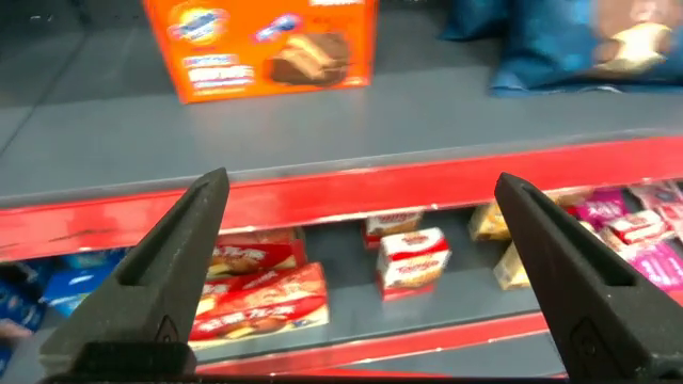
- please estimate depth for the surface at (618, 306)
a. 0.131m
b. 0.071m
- b.
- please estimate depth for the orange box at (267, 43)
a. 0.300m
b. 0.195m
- a.
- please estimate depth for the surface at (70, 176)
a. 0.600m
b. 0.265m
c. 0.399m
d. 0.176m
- b.
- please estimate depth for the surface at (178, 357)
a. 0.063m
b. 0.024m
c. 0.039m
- a.
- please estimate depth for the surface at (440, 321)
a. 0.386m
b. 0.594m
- b.
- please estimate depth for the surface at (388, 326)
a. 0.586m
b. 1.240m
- a.
